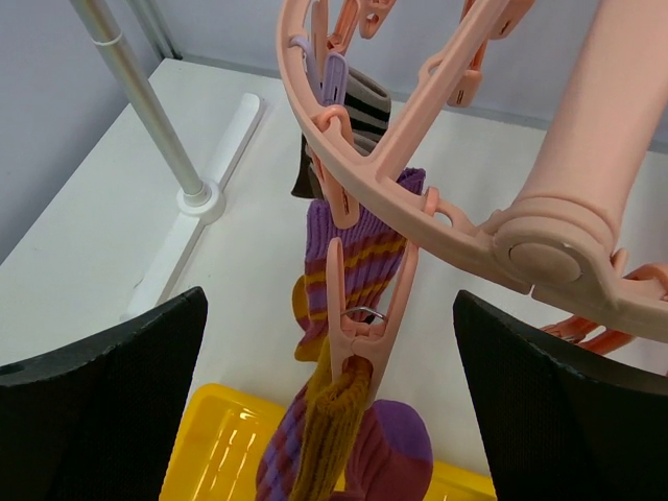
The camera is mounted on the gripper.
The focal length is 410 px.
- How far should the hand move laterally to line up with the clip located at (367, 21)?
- 1.0 inches to the right
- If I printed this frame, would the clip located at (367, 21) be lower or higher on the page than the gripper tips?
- higher
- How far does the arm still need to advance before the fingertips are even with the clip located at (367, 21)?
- 9.0 inches
